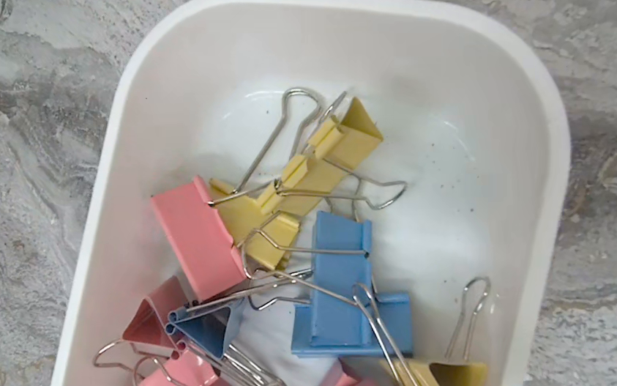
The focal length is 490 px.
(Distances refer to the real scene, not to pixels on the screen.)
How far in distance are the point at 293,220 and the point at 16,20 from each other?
0.714ft

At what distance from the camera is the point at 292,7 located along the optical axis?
0.615 ft

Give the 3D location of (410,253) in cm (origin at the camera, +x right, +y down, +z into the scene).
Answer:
(4.4, 2.6, 22.7)

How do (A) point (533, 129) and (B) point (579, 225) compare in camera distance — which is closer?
(A) point (533, 129)

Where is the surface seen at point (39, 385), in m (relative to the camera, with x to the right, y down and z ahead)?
(-0.154, 0.103, 0.258)

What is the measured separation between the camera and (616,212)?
21.6 cm

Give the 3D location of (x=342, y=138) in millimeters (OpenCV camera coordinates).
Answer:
(11, -18, 182)

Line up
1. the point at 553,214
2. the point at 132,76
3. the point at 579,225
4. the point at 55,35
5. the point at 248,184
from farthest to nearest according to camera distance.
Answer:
1. the point at 55,35
2. the point at 248,184
3. the point at 579,225
4. the point at 132,76
5. the point at 553,214

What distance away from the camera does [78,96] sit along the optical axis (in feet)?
0.910

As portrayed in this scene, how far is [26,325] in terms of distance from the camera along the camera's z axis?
0.869 feet

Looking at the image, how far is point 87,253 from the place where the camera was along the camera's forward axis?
0.187 metres

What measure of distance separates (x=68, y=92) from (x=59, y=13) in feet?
0.154

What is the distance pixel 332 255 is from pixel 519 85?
9.0cm

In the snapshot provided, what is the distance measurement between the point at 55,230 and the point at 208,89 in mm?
122

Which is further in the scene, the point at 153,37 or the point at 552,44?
the point at 552,44

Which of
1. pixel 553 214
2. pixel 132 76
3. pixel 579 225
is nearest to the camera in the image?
pixel 553 214

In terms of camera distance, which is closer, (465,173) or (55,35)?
(465,173)

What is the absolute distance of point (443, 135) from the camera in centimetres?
23.1

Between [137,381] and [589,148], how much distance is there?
22.0cm

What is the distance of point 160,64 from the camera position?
0.673 ft

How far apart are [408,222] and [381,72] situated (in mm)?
63

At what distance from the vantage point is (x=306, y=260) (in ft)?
0.766

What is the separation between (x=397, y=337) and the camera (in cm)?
20.6
